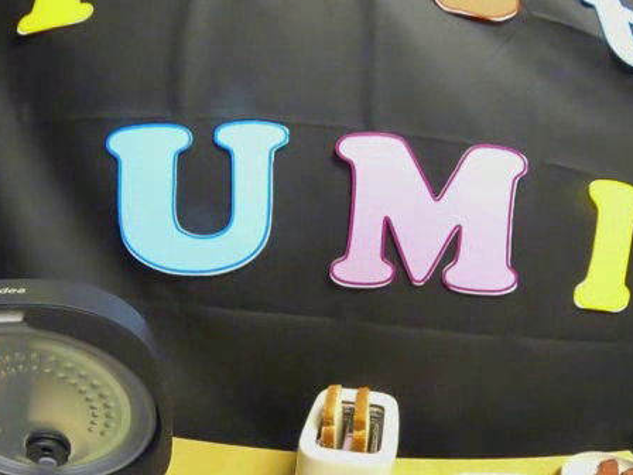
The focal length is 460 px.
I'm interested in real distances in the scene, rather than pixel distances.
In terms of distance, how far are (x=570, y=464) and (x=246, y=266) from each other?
2.412ft

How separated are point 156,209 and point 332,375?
1.576 ft

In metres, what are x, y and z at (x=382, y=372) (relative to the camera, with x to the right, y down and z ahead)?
(0.127, 0.278, 0.795)

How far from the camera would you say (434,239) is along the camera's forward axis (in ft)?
2.612

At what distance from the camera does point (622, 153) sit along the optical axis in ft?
2.550

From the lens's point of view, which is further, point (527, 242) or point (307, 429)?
point (527, 242)

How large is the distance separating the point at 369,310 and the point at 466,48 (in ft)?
1.994

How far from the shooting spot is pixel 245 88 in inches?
31.61

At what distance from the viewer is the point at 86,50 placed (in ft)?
2.627

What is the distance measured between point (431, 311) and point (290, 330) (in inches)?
10.30

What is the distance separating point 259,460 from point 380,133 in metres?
0.698

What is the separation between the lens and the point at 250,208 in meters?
0.801

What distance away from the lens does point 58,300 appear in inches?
10.30

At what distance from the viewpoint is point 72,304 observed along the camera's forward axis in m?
0.264

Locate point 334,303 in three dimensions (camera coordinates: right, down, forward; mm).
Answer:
(33, 132, 798)

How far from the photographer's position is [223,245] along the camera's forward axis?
80.2cm

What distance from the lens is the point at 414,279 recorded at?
2.611 feet

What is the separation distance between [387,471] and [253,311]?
0.416m

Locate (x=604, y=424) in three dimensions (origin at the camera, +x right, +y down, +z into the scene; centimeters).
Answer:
(67.1, 42.6, 78.5)

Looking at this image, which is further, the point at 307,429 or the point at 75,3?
the point at 75,3

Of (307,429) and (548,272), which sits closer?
(307,429)
